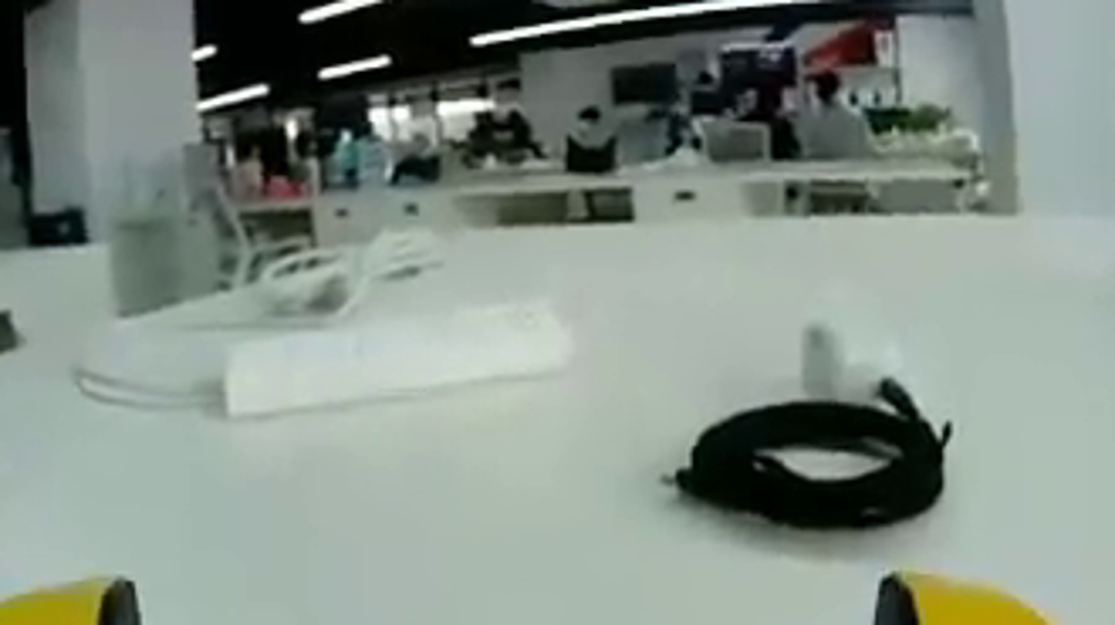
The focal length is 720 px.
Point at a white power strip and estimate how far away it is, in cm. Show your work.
Position in the image: (373, 359)
Endpoints: (225, 379), (571, 335)
Apparent size = √((571 − 225)² + (379 − 335)²) = 349 px
Real size ≈ 20.7 cm
Distance = focal length × real size ÷ apparent size = 720 × 20.7 ÷ 349 = 42.7 cm
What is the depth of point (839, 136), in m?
3.843
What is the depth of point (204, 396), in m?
0.434
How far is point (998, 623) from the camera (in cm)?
7.4
